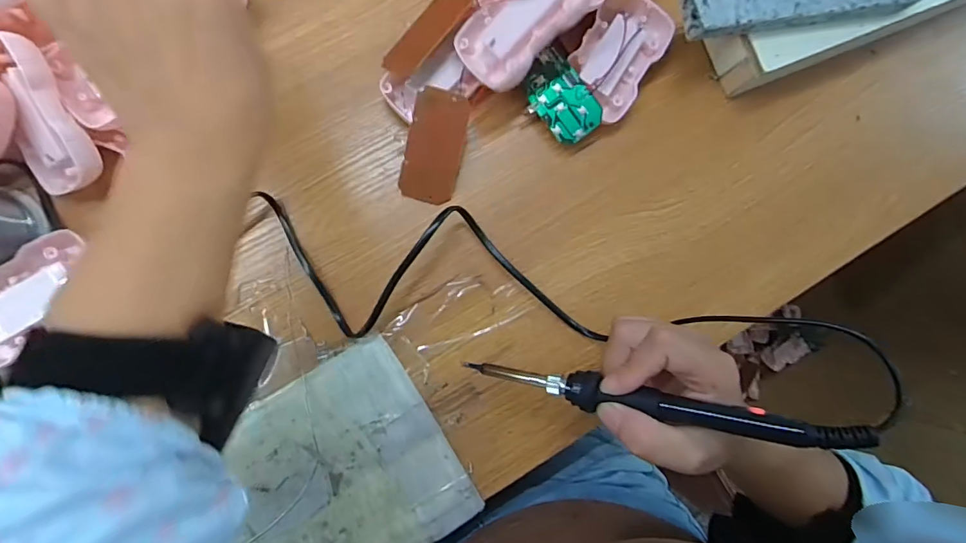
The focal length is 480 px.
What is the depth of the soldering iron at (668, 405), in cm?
26.2
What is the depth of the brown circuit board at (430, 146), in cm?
32.9
